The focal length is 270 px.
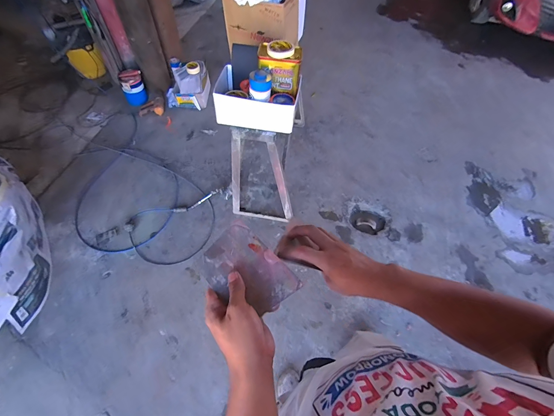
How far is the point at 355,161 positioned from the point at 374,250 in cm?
78.3

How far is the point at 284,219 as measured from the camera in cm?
173.3

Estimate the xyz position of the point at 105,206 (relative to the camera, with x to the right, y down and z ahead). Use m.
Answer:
(-1.129, -0.010, 1.791)

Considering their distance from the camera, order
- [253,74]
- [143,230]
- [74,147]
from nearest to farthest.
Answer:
[253,74] → [143,230] → [74,147]

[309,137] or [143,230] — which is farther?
[309,137]

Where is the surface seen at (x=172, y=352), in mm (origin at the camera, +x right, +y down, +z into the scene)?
(-510, 705, 1336)

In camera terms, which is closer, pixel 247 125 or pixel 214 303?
pixel 214 303

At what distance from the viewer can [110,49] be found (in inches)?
90.12

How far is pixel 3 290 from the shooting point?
108.5 cm

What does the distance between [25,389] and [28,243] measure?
672 millimetres

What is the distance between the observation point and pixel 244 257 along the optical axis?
1.342 ft

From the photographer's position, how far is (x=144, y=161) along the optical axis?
2.021m

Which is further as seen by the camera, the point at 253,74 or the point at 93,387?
the point at 93,387

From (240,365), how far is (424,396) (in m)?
0.197

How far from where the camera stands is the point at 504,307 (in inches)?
14.12

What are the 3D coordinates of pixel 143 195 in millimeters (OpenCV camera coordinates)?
(-905, -83, 1854)

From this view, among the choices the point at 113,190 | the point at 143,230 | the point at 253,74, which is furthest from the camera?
the point at 113,190

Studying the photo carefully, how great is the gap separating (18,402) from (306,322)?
1376 mm

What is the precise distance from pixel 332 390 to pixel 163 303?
1.314 m

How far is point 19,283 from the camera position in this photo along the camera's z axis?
1.168 meters

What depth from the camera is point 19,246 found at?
115.2 centimetres

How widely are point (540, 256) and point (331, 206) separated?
53.58 inches

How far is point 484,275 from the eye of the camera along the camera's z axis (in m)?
1.667
